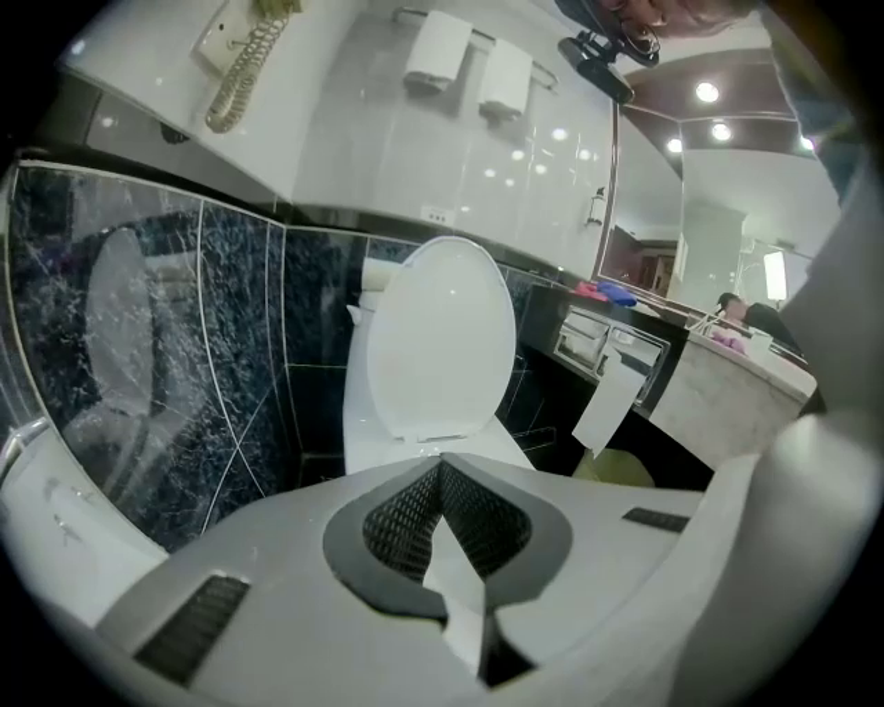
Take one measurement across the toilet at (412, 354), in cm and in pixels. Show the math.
Physical span ~ 41.1 cm
Opposite edges: (350, 357), (514, 351)
Span in pixels = sqrt((514 - 350)**2 + (357 - 351)**2) = 164 px
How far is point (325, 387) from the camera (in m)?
0.65
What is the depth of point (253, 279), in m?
0.33
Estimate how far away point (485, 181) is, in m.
0.53
